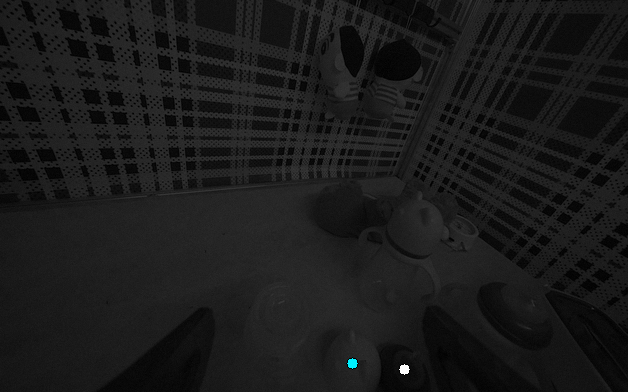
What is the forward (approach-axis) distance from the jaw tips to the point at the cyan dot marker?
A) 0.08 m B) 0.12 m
A

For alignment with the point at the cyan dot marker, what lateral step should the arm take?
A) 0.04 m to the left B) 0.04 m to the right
B

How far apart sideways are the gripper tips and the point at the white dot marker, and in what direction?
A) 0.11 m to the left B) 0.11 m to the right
B

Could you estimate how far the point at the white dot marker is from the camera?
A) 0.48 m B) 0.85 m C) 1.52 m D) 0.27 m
D

